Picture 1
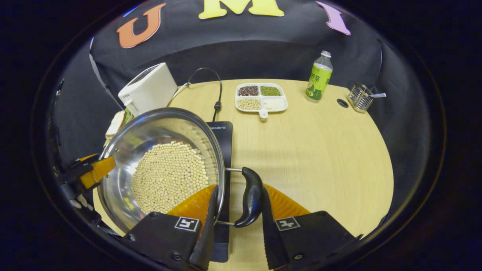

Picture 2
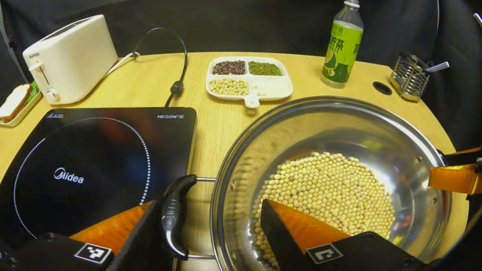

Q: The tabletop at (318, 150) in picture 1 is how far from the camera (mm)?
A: 281
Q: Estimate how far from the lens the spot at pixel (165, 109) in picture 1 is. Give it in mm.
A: 202
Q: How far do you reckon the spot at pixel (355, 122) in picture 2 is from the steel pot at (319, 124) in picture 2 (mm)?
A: 50
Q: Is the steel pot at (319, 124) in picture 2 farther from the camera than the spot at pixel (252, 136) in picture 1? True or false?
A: false
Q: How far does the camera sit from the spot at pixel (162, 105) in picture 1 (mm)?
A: 369
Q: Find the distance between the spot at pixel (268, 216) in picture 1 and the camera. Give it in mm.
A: 80
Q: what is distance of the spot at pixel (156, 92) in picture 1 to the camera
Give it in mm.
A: 330
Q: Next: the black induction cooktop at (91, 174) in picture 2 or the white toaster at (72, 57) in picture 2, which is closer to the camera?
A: black induction cooktop
